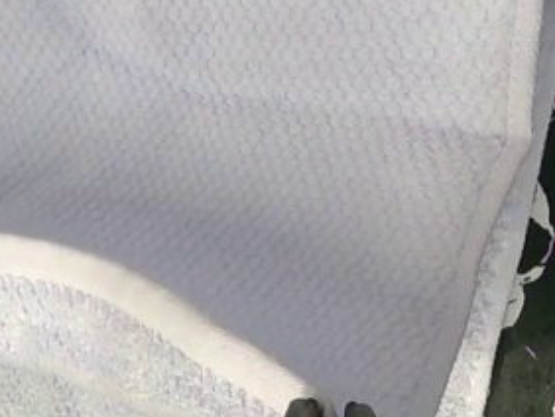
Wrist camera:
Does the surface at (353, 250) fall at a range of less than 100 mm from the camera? no
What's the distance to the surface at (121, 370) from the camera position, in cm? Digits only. 19.3
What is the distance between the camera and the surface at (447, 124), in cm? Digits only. 22.1
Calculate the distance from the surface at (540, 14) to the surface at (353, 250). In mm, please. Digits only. 80
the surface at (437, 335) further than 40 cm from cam no
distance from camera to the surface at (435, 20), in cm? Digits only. 21.5
